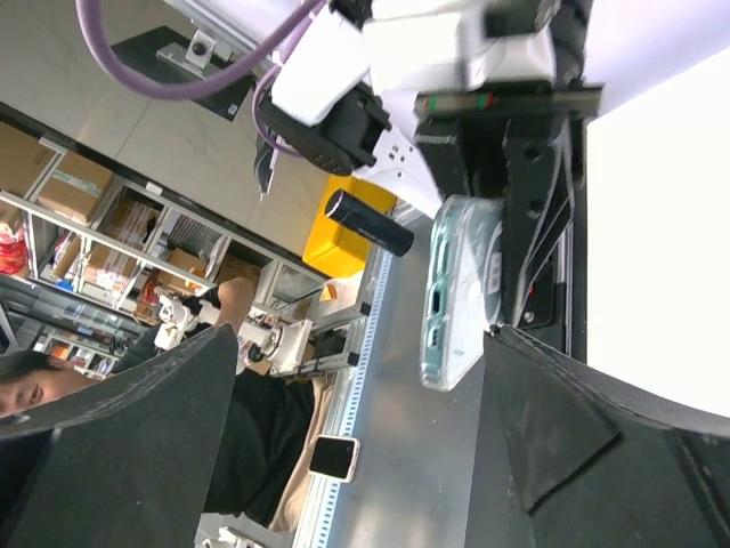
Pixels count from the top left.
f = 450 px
the point at [473, 376] depth from viewpoint	68 cm
which farther the point at [276, 238] vs the point at [69, 426]	The point at [276, 238]
real distance the point at [69, 426] to the point at [473, 376]	66 cm
the point at [573, 80] camera depth	21 cm
the point at [228, 513] distance from lens	104 cm
distance between the point at [573, 80] and the point at [84, 297]	347 cm
the point at [514, 117] depth from viewpoint	18 cm
camera depth of the point at [84, 297]	302 cm
